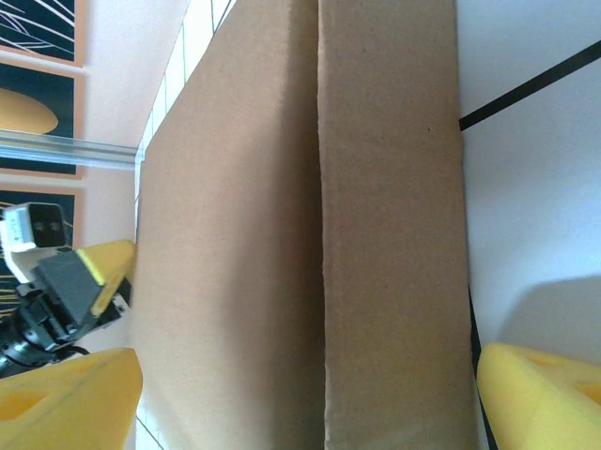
The distance from the camera to the surface at (356, 307) is 0.09 metres.
A straight line from the surface at (463, 86) to the surface at (129, 231) would be 0.80 metres long.
The camera sees the surface at (370, 230) at a depth of 0.10 metres.
The Euclidean distance from the surface at (370, 230) to the surface at (74, 134) measures 0.82 metres.
